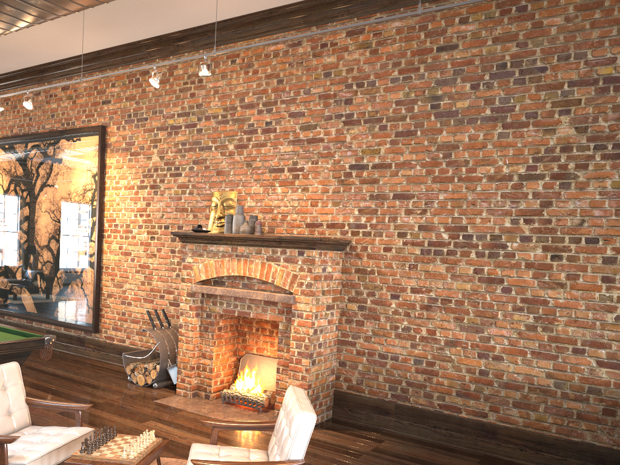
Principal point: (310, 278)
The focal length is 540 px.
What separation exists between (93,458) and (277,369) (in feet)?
8.76

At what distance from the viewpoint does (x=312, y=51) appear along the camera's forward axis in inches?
230

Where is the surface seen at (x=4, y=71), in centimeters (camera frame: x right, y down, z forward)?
(-494, -335, 868)

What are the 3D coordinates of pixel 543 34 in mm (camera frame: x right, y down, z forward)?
(2000, -2087, 4601)

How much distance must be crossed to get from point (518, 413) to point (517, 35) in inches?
131

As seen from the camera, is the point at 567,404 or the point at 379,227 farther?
the point at 379,227

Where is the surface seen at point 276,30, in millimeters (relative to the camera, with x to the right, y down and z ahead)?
(-380, -2803, 6073)

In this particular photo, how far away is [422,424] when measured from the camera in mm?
5217

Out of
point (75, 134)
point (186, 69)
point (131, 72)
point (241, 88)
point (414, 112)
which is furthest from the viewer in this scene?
point (75, 134)

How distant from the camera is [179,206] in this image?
6957 mm

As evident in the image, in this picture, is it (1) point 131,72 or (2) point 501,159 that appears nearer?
(2) point 501,159

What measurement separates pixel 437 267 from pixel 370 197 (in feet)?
3.29

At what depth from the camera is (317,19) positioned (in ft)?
18.9

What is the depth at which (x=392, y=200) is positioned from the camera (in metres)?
5.37

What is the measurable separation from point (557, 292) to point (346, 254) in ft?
6.79

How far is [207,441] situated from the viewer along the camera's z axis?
485 centimetres

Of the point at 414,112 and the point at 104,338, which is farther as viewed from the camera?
the point at 104,338

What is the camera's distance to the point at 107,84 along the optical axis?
7694mm

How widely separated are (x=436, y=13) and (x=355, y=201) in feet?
6.32

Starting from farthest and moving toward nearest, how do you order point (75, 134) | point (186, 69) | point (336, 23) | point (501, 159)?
point (75, 134), point (186, 69), point (336, 23), point (501, 159)

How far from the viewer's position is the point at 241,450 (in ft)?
11.6

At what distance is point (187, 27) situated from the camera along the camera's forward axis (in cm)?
654

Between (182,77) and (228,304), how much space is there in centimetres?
312
